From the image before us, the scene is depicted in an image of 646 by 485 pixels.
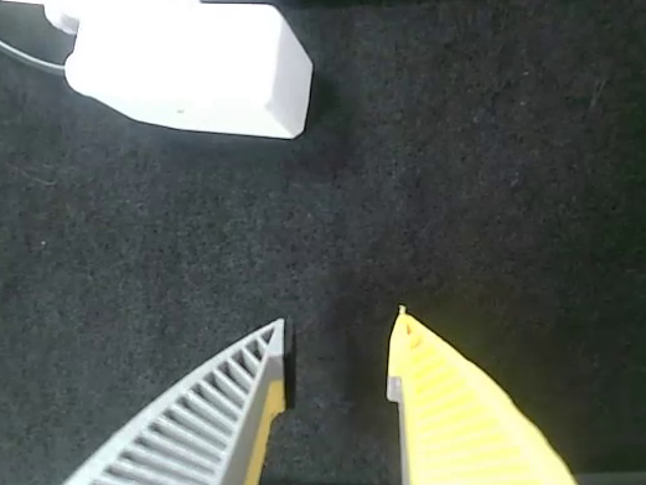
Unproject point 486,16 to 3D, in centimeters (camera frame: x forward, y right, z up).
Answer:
(17.2, 5.0, 6.8)

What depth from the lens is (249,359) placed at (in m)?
0.119

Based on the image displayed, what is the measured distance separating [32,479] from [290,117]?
6.16 inches

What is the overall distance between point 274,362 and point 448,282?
6.9 cm

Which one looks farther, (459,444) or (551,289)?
(551,289)

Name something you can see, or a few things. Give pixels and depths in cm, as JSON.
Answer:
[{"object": "white outlet block", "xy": [189, 63], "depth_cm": 15.2}]

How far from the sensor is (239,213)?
0.188 meters

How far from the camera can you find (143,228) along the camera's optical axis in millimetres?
198

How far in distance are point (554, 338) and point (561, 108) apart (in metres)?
0.066

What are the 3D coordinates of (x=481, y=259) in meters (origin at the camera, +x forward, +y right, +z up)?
(0.165, 0.047, -0.005)

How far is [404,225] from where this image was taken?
0.172 meters

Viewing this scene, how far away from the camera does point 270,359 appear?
4.62 inches

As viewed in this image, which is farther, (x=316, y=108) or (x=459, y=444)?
(x=316, y=108)

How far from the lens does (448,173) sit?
17.0 cm

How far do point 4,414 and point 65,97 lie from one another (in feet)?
0.390

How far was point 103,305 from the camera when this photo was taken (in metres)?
0.199

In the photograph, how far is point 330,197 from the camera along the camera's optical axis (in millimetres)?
180
